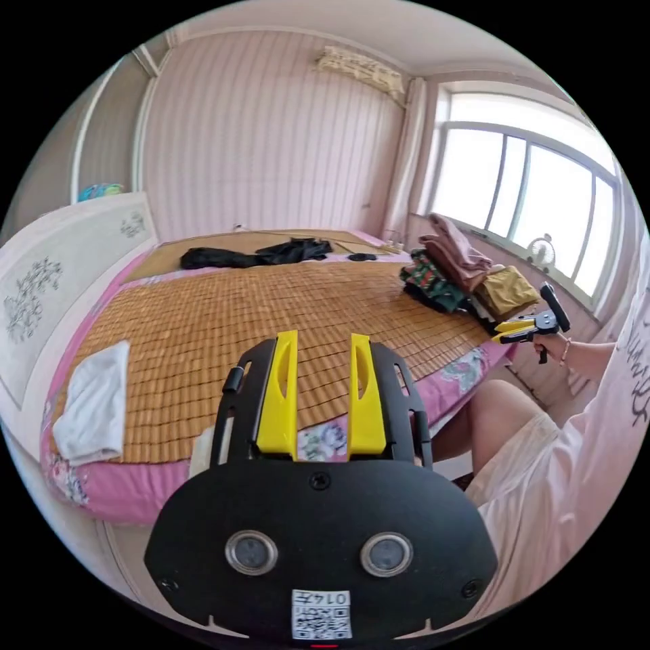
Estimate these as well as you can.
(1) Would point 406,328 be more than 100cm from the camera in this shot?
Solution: No.
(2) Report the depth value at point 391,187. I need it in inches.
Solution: Approximately 81.7in.
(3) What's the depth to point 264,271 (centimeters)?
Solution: Approximately 100.0cm.
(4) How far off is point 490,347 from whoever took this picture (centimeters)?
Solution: Approximately 70.4cm.
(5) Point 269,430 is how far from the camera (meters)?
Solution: Approximately 0.064m.
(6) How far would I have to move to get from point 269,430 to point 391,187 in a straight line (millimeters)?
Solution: Approximately 2961mm.
